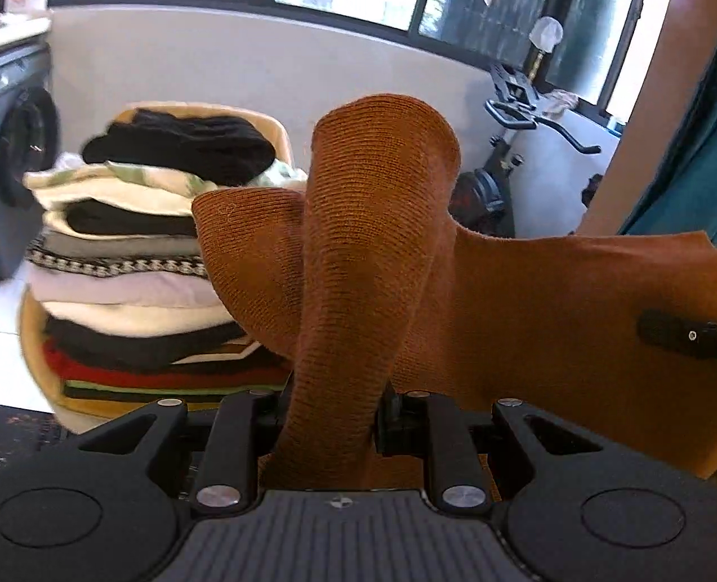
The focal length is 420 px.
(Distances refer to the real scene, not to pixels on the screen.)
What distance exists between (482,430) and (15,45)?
1843mm

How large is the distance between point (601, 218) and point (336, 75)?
1302 mm

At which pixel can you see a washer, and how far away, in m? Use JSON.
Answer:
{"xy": [14, 151], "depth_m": 1.117}

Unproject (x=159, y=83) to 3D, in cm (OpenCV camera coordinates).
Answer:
(-83.4, -88.4, 151.9)

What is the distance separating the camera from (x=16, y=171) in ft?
3.78

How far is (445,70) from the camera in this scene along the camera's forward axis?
5.775 feet

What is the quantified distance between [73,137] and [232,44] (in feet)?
2.74

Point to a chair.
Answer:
[276,134]

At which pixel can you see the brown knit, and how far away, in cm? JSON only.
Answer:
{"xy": [372, 263], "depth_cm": 9.8}

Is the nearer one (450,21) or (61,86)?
(61,86)

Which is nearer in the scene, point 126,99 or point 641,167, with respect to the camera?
point 641,167

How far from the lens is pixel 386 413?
105 millimetres

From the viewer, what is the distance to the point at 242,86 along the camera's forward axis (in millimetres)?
1629

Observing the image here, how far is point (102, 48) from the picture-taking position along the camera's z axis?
4.428ft

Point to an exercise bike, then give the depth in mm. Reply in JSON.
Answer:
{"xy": [502, 173], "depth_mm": 1617}

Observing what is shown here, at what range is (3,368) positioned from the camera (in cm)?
96.4

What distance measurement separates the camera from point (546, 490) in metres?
0.06

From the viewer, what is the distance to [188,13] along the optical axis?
138.3 cm

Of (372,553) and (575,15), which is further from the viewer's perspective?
(575,15)

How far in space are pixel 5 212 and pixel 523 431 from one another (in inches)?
66.67

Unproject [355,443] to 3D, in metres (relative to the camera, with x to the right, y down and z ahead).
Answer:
(0.000, 0.038, 0.101)
